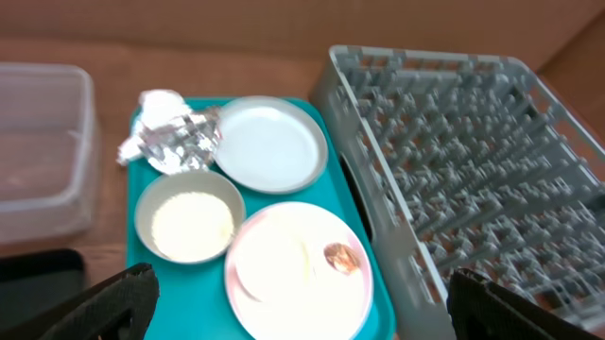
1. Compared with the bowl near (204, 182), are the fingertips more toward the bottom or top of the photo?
Bottom.
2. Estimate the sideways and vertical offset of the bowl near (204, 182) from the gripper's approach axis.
Left by 12.8 cm and down by 11.6 cm.
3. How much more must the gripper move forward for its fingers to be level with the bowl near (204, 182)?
~27.9 cm.
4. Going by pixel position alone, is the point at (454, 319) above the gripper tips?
No.
